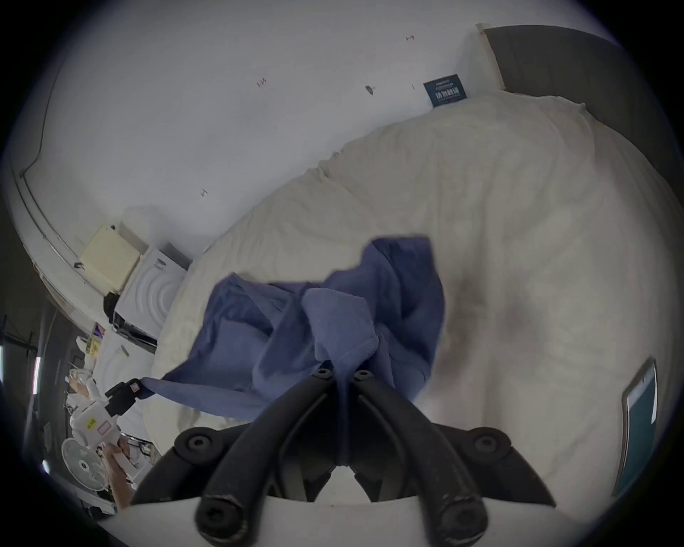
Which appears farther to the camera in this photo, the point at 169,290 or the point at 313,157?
the point at 169,290

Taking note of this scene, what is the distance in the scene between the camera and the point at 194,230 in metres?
1.111

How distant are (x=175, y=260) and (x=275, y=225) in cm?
125.7

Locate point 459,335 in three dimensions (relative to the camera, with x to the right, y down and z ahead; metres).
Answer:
(0.119, 0.063, 0.178)

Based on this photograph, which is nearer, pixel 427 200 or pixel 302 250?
pixel 427 200

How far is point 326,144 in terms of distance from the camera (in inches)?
30.51

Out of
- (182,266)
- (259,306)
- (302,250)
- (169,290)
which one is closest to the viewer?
(259,306)

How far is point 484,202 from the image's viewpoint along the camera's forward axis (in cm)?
23.1

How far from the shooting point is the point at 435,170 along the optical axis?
1.089 ft

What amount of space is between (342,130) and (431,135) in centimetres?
45.2

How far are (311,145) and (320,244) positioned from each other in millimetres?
645

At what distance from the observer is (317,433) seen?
65 millimetres

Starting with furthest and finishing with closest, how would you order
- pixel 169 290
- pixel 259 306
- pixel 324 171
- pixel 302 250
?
pixel 169 290
pixel 324 171
pixel 302 250
pixel 259 306

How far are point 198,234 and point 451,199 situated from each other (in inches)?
56.60

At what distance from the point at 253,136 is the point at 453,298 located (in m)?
0.974

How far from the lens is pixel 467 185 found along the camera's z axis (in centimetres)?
26.6

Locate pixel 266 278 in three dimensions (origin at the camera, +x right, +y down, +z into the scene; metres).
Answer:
(-0.168, 0.010, 0.433)

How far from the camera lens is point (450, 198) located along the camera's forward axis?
27.2cm

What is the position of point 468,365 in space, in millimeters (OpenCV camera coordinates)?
(122, 89, 157)

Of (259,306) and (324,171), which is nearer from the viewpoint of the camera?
(259,306)

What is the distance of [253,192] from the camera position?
94.0 cm

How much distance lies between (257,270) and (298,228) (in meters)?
0.146

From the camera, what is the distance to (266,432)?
0.158 ft
